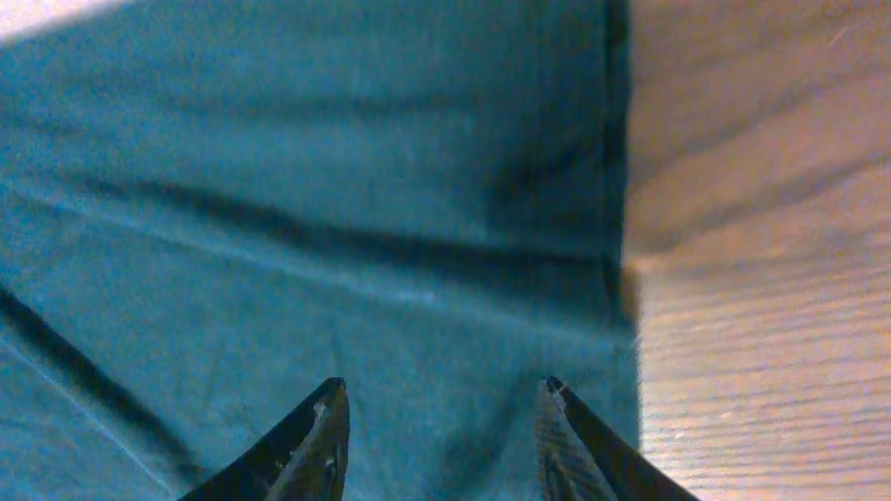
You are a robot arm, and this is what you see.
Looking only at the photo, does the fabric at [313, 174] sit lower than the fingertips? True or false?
false
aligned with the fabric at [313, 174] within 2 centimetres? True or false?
false
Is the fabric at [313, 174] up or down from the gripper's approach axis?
up
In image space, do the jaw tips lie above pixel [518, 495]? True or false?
true
